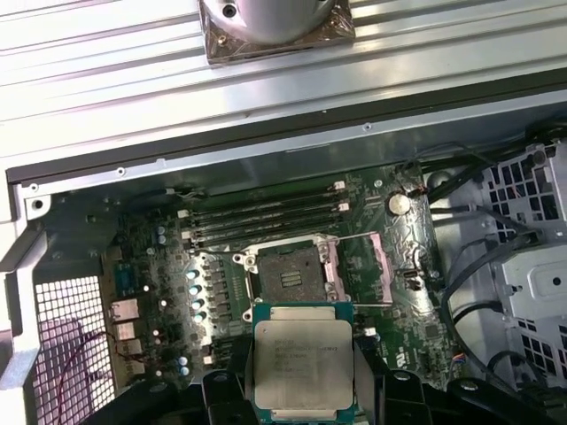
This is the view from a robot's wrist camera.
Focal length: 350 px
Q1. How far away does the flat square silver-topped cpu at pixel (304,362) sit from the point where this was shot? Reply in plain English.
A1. Depth: 15.2 cm.

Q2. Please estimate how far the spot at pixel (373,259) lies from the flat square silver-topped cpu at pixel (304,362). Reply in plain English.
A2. They're about 19.9 cm apart.

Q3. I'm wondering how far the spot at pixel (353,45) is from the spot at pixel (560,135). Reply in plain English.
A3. roughly 21.2 cm

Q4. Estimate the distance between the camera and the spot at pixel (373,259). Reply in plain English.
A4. About 33.4 cm from the camera.

